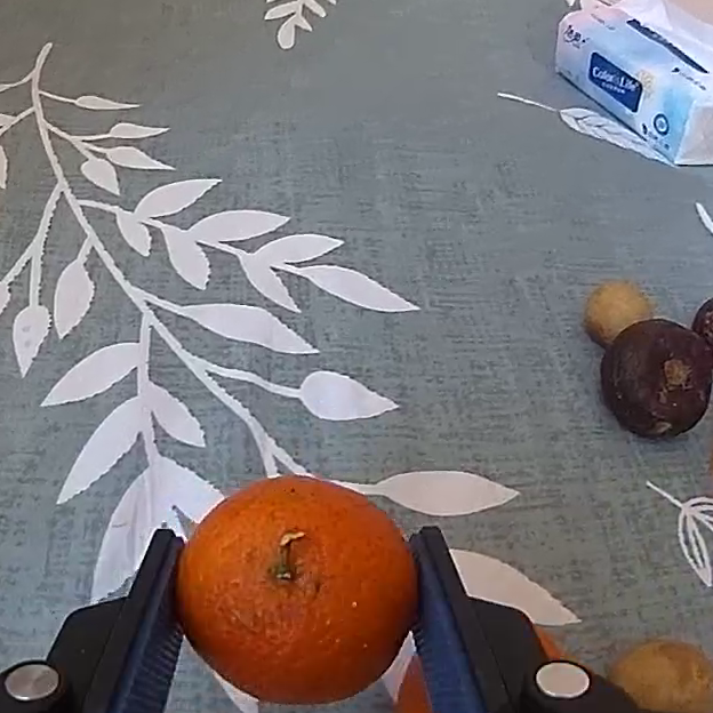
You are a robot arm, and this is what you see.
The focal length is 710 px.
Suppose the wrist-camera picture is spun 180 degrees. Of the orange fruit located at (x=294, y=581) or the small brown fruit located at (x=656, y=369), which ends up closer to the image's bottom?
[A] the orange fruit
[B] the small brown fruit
[B] the small brown fruit
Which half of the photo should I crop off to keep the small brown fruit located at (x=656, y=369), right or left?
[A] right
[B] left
[B] left
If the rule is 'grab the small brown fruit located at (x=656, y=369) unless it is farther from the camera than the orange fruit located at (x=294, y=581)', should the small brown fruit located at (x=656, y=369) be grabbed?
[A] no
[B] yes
[A] no
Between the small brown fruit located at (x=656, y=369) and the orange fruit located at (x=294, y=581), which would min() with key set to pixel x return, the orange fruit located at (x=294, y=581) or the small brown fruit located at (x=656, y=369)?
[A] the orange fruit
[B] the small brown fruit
[A] the orange fruit
